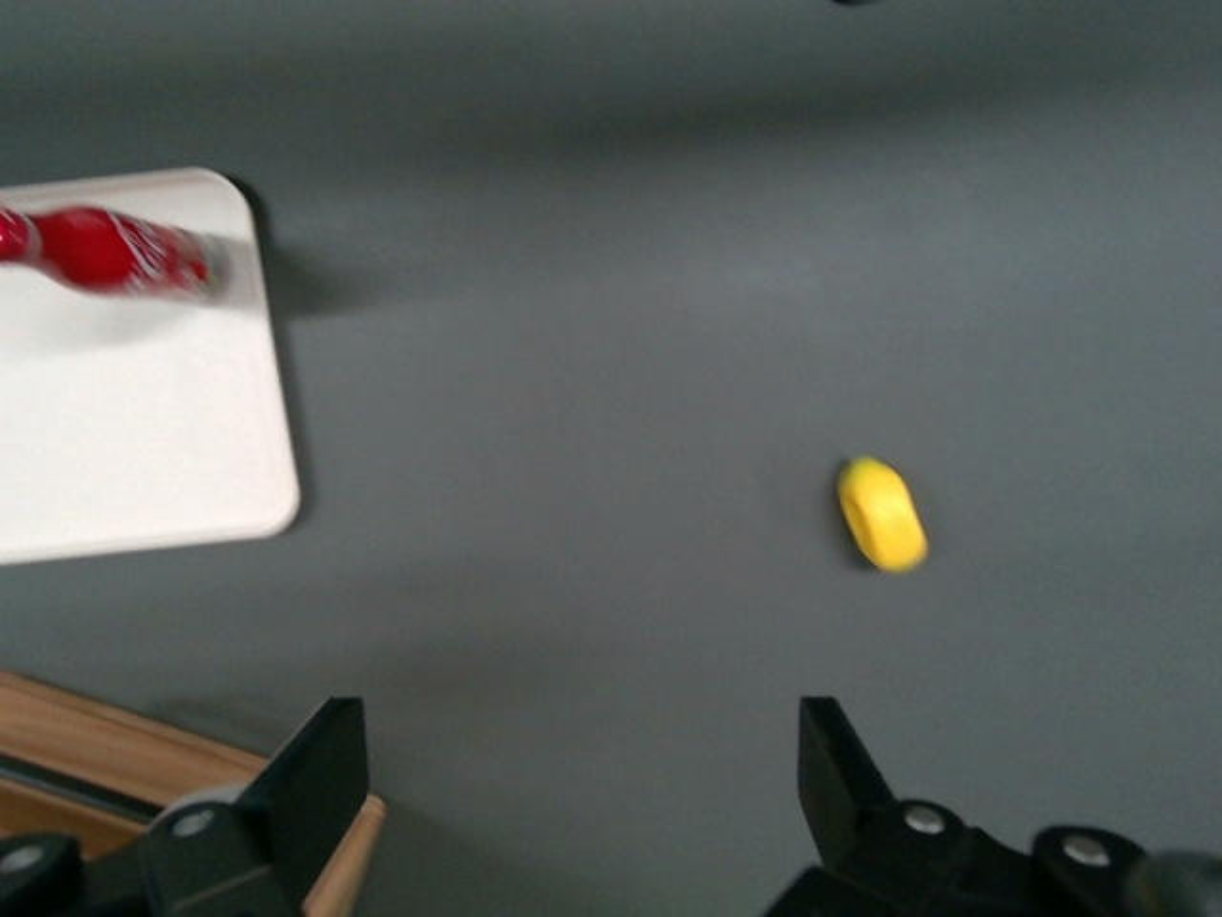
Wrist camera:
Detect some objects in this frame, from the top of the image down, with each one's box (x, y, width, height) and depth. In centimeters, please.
1. white tray: [0, 170, 300, 394]; 53.8 cm
2. red bottle: [0, 206, 221, 92]; 39.8 cm
3. yellow toy: [838, 457, 90, 116]; 51.3 cm
4. brown wooden box: [0, 672, 386, 245]; 52.4 cm

